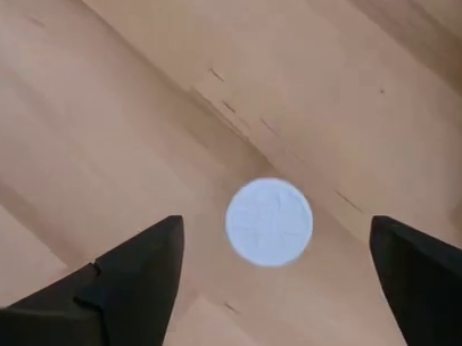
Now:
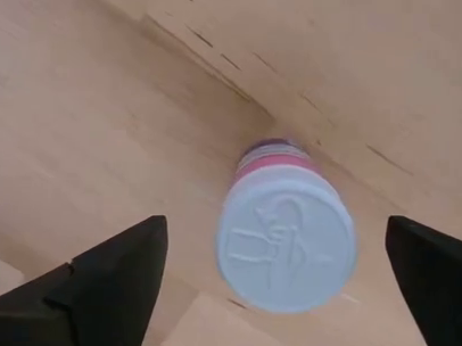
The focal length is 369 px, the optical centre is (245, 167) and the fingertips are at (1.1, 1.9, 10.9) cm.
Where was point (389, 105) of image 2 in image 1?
[351, 163]
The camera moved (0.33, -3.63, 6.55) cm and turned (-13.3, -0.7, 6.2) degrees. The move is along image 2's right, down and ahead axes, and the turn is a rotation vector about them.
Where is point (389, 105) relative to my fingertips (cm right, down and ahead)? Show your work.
Same point in image 1: (351, 163)
Lens distortion: small
Without the rotation = (351, 163) rotated by (13.3, 0.7, -6.2) degrees = (354, 63)
Parallax in y = 63 - 105 = -42 px
Pixels from centre = 63 - 167 = -104 px
Depth = (focal length × move down - pixels from centre × move ahead) / parallax = (369 × (-3.63) - (-104) × 6.55) / (-42) = (-1339.47 - (-681.2)) / (-42) = -658.27 / (-42) = 15.7 cm
Right of the camera = (x - centre x) × depth / focal length = (389 - 245) × 15.7 / 369 = 6.1 cm
Down from the camera = (y - centre y) × depth / focal length = (105 - 167) × 15.7 / 369 = -2.6 cm
From the fingertips = (right, down, depth) - fingertips = (6.1, -2.6, 15.7) - (1.1, 1.9, 10.9) = (5.0, -4.5, 4.8) cm
If I closed now, would that point be between the fingertips? no
